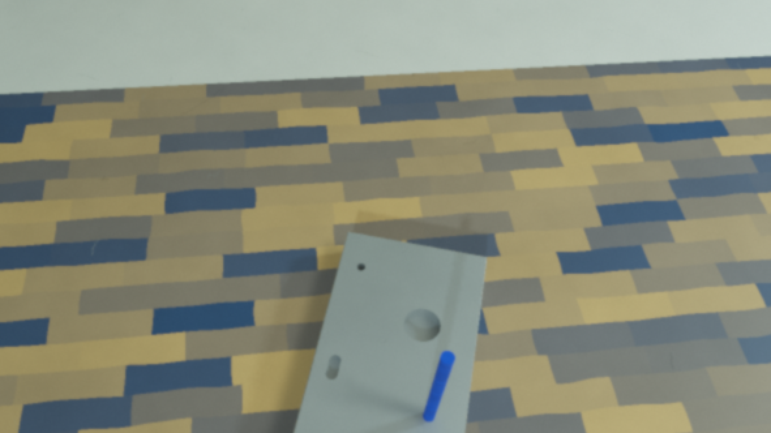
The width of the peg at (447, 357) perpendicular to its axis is 5 millimeters.
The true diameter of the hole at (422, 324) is 17 millimeters.
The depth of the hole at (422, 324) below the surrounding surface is 7 millimeters.
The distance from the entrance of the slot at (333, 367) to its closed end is 5 millimeters.
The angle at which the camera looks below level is 53 deg.
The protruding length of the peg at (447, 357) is 61 millimeters.
